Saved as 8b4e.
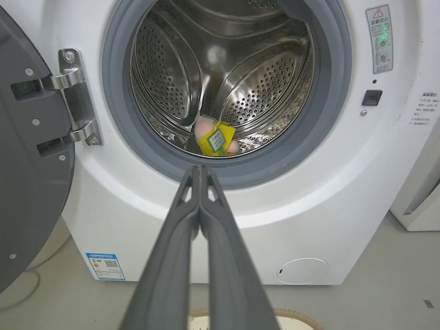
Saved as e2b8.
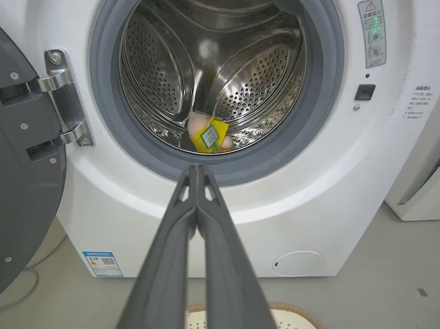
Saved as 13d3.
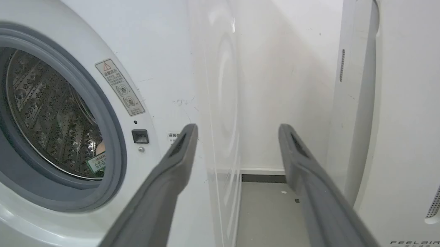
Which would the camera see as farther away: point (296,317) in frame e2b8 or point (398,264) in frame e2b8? Probably point (398,264) in frame e2b8.
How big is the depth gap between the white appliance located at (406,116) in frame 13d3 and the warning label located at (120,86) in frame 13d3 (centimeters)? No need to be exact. 7 cm.
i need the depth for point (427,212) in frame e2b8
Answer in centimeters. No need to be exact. Close to 73 cm.
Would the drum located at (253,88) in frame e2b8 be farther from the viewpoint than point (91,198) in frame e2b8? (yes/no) yes
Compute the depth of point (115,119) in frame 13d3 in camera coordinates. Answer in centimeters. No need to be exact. Somewhere near 31 cm.
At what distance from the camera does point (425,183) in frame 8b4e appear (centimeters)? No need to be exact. The depth is 67 cm.
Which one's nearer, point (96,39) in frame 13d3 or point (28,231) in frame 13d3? Point (96,39) in frame 13d3 is closest.
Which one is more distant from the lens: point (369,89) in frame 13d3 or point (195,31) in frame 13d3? Point (369,89) in frame 13d3 is the more distant one.
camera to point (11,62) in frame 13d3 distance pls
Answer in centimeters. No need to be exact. About 42 cm.
